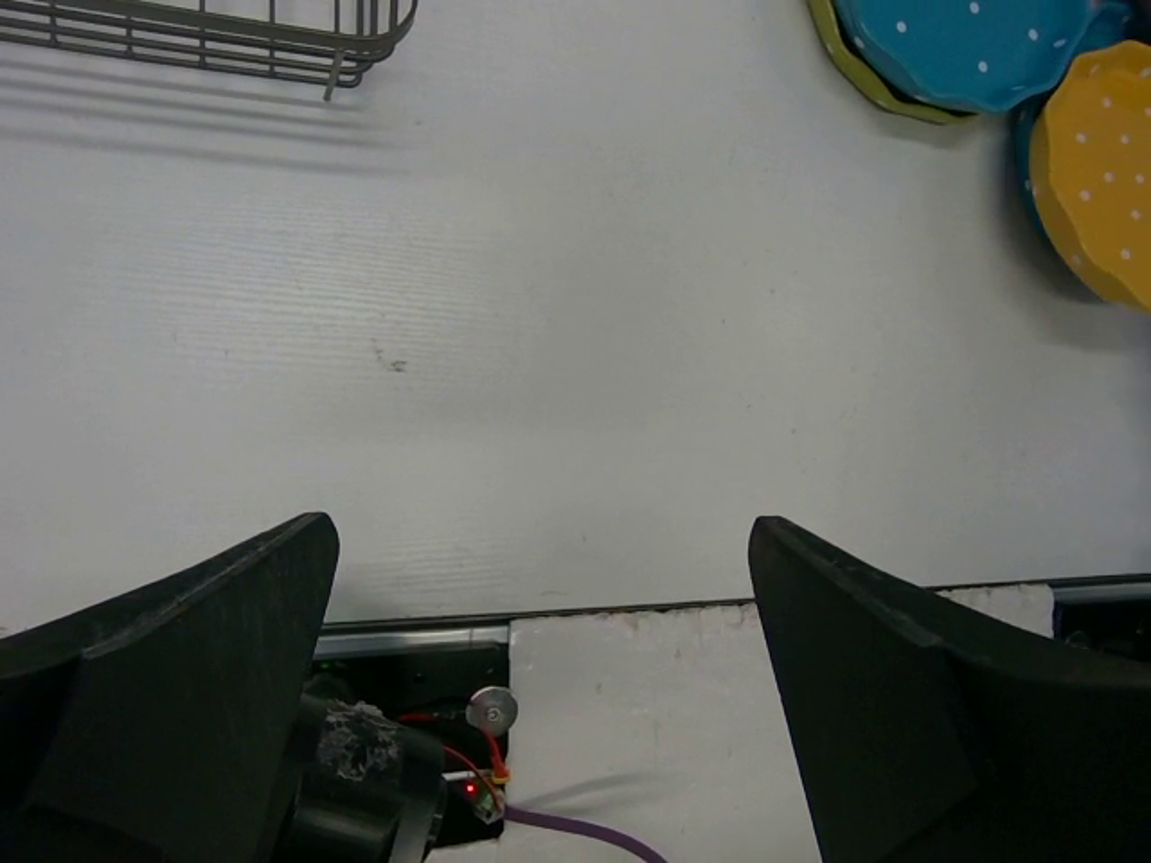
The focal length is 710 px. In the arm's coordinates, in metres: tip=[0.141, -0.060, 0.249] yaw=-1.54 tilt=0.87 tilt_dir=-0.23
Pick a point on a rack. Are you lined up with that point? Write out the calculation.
Rack: at (321, 44)
Where the gripper would land if lowered straight down: (426, 451)
Gap right in the picture ~ -0.049 m
Gap up in the picture ~ 0.162 m
Picture right, in the arm's axes = (cos(yaw), sin(yaw)) = (cos(-1.54), sin(-1.54)) = (0.031, -1.000)
Picture up, in the arm's axes = (-sin(yaw), cos(yaw)) = (1.000, 0.031)
Move = gap right * picture right + gap up * picture up = -0.049 * (0.031, -1.000) + 0.162 * (1.000, 0.031) = (0.160, 0.054) m
Target = tip + move = (0.141, -0.060) + (0.160, 0.054) = (0.301, -0.006) m
Distance to move = sqrt(0.160**2 + 0.054**2) = 0.169 m
Lined up (within 0.02 m)? 0.169 >= 0.02, so no
